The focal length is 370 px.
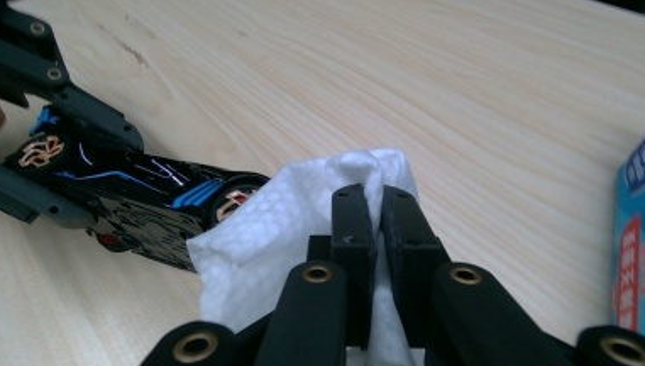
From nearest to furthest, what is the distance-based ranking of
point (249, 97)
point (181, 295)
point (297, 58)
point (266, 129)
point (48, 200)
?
point (48, 200) → point (181, 295) → point (266, 129) → point (249, 97) → point (297, 58)

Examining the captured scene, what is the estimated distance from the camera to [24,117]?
0.865 feet

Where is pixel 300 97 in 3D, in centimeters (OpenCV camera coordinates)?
(-1.5, -6.0, 26.2)

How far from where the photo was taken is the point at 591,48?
0.28 metres

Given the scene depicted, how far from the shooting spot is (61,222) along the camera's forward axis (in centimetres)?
15.1

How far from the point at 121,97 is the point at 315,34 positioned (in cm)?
16.0

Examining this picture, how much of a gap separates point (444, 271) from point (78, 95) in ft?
0.55

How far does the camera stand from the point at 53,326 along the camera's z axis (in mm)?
169

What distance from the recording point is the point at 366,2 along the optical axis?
1.131ft

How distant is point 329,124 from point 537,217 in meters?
0.13

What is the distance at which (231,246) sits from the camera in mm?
98

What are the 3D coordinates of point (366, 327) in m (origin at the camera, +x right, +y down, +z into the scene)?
(0.009, 0.030, 0.075)

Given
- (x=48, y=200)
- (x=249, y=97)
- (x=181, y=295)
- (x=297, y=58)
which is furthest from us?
(x=297, y=58)

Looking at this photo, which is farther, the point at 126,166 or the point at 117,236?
the point at 117,236

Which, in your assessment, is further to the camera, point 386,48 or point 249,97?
point 386,48

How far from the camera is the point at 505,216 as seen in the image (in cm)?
19.1

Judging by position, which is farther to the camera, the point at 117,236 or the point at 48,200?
the point at 117,236

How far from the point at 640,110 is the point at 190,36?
34.5cm

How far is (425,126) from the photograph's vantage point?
236 millimetres

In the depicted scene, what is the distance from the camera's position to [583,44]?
28.4 cm

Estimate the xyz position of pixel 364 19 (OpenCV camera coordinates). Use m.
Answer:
(0.038, -0.144, 0.325)

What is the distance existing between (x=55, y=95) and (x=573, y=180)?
261 mm

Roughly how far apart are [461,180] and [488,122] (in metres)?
0.06
